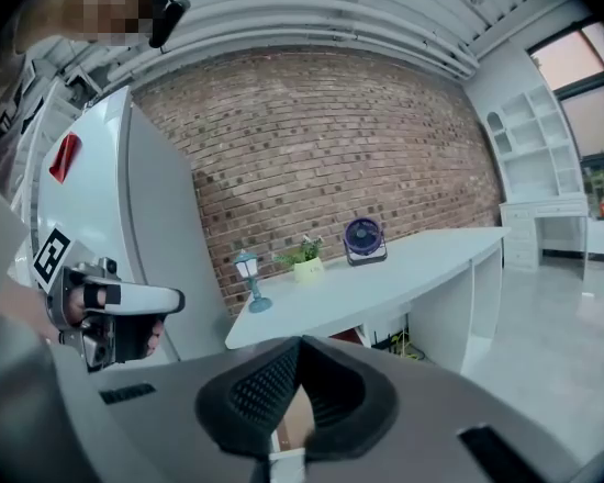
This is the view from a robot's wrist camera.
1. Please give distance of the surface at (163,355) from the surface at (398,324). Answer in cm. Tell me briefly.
Around 121.6 cm, point to point.
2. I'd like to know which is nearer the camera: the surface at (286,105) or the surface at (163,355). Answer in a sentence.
The surface at (163,355) is the nearer one.
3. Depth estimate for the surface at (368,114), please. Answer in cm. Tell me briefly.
About 101.0 cm from the camera.
